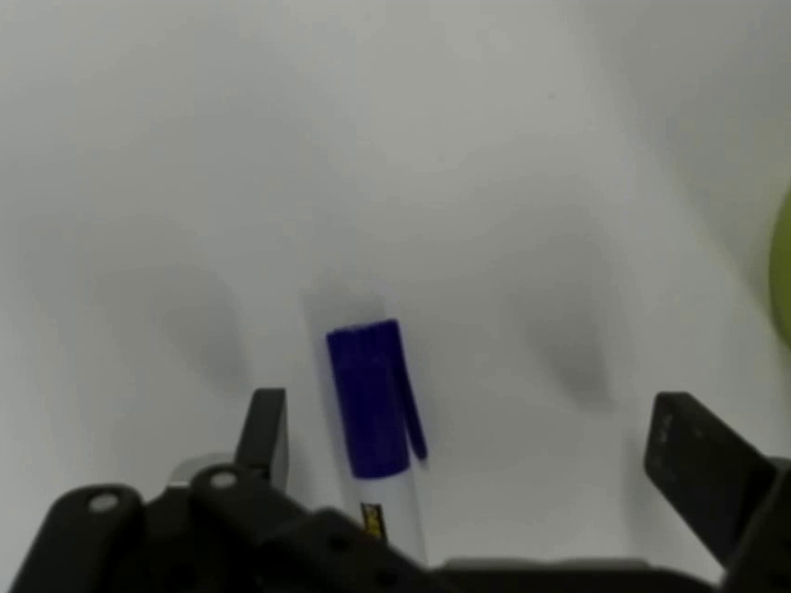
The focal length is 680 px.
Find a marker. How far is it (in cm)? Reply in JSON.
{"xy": [376, 401], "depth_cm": 16.5}
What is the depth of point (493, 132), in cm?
17.1
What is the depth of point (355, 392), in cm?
16.5
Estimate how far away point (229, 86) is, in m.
0.17
